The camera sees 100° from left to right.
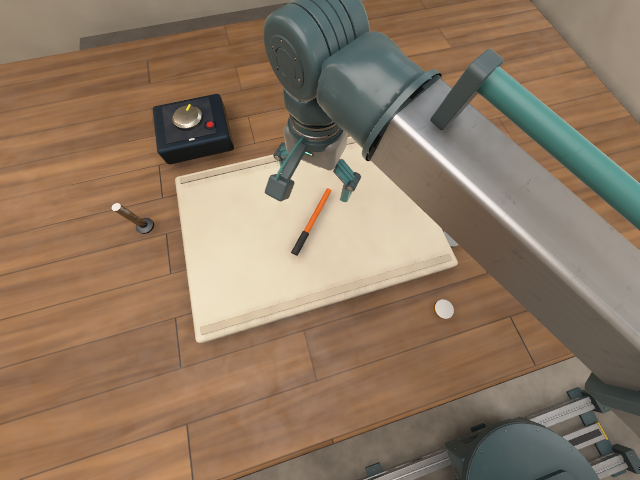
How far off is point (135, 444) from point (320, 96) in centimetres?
59.1

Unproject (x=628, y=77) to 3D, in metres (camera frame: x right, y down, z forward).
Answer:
(1.689, -0.889, 1.459)

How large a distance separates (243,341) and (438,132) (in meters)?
0.47

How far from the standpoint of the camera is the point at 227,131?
60.4cm

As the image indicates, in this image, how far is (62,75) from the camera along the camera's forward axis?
71.9cm

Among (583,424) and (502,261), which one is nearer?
(502,261)

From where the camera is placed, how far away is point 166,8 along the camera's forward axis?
1627 mm

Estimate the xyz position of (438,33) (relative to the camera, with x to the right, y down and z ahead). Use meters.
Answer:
(0.354, -0.617, 0.797)

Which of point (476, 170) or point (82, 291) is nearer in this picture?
point (476, 170)

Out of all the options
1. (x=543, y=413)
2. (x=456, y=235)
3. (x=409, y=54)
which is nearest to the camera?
(x=456, y=235)

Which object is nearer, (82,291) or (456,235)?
(456,235)

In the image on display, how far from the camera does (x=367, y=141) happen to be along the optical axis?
0.21 m

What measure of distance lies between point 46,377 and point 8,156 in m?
0.53

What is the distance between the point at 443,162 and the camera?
7.27 inches

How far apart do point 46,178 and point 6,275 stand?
22.5 cm

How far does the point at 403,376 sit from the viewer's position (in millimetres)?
480

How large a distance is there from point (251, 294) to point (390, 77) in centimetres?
41.9

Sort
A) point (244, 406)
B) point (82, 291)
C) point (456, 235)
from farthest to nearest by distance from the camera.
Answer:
point (82, 291) > point (244, 406) > point (456, 235)

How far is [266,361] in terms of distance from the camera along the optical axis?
485 mm

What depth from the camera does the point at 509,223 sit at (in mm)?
178

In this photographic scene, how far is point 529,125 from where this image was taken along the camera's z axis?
0.15 metres

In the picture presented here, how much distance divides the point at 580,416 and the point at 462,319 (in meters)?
1.11

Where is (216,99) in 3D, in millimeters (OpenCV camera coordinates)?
(-245, -333, 632)
